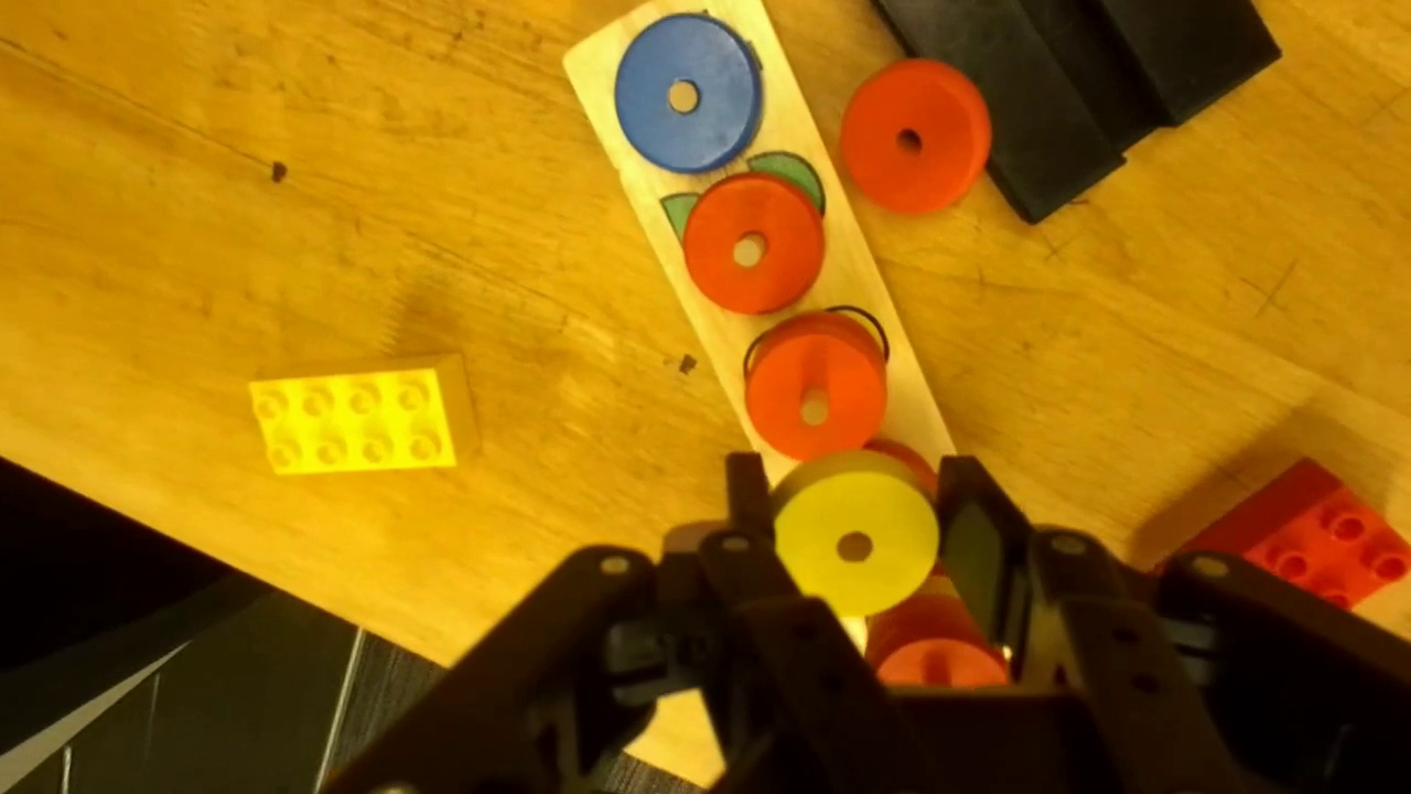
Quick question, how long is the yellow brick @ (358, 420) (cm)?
6.6 cm
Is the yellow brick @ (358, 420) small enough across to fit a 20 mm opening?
no
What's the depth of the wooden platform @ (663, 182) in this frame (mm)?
221 mm
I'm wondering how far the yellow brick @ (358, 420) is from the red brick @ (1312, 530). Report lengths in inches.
10.6 in
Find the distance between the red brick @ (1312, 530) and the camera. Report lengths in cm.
21.3 cm
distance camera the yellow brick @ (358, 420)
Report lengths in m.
0.248 m
